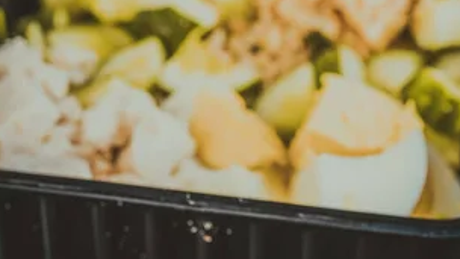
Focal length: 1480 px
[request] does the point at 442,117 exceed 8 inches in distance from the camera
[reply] Yes
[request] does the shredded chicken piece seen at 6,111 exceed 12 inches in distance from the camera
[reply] Yes
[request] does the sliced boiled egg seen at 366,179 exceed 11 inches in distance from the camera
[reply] Yes
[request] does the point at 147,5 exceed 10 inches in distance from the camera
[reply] Yes
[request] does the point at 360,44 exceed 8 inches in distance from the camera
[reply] Yes
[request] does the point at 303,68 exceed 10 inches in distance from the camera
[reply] Yes
